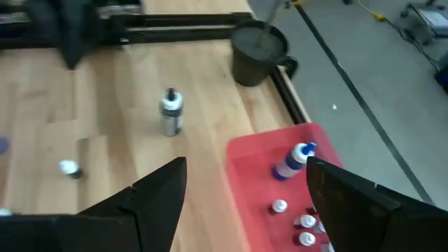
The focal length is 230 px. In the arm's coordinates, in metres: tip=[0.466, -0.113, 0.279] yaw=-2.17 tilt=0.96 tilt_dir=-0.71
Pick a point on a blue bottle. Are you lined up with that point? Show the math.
Blue bottle: pixel (294, 161)
Where the gripper would land if lowered vertically: (205, 242)
Gap right in the image: about 0.124 m
Gap up in the image: about 0.107 m
Image right, in the arm's axes = (cos(yaw), sin(yaw)) = (cos(-2.17), sin(-2.17)) = (-0.564, -0.826)
Image up, in the arm's axes = (-sin(yaw), cos(yaw)) = (0.826, -0.564)
Move = gap right * image right + gap up * image up = 0.124 * (-0.564, -0.826) + 0.107 * (0.826, -0.564) = (0.018, -0.163) m
Target = tip + move = (0.466, -0.113) + (0.018, -0.163) = (0.484, -0.276) m
Length of the move = sqrt(0.018^2 + (-0.163)^2) = 0.164 m
Lined up (within 0.02 m)? 0.164 >= 0.02, so no
